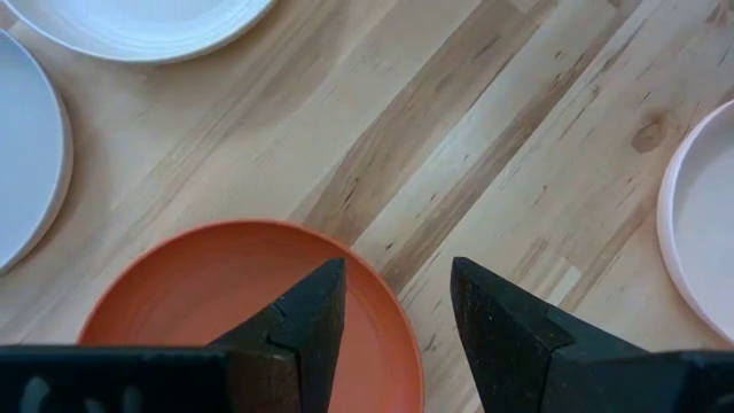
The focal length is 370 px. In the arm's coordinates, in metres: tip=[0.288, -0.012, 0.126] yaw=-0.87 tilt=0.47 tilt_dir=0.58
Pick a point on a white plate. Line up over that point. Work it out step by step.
White plate: at (37, 153)
Spot straight below the gripper: (373, 262)
Error right in the image: about -0.218 m
Error up in the image: about 0.070 m
Image right, in the arm's axes = (cos(yaw), sin(yaw)) = (cos(-0.87), sin(-0.87)) = (0.645, -0.764)
Image up, in the arm's axes = (-sin(yaw), cos(yaw)) = (0.764, 0.645)
Move = error right * image right + error up * image up = -0.218 * (0.645, -0.764) + 0.070 * (0.764, 0.645) = (-0.087, 0.212) m
New position = tip + move = (0.288, -0.012) + (-0.087, 0.212) = (0.201, 0.200) m
Length of the move = sqrt((-0.087)^2 + 0.212^2) = 0.229 m
Lined up to begin with (within 0.02 m)? 0.229 >= 0.02, so no
